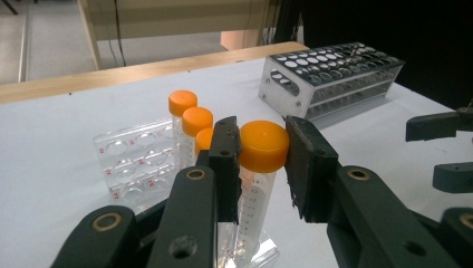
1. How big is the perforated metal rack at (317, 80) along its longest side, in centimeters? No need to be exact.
About 26 cm.
